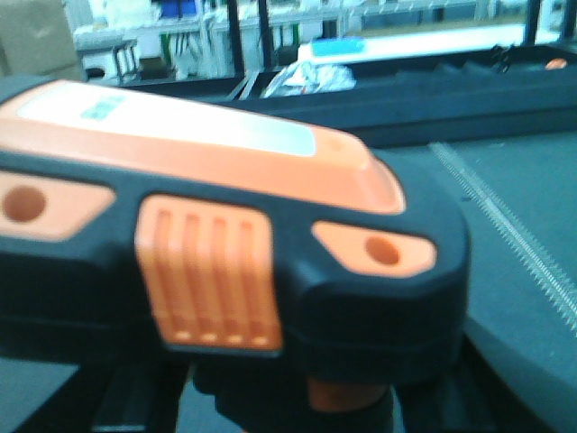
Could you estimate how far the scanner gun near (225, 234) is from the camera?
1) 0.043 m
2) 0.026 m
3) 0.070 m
3)
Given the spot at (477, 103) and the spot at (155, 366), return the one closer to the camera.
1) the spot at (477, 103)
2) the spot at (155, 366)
2)
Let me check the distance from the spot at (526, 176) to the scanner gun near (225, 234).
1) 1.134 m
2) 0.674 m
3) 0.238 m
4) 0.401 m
2)
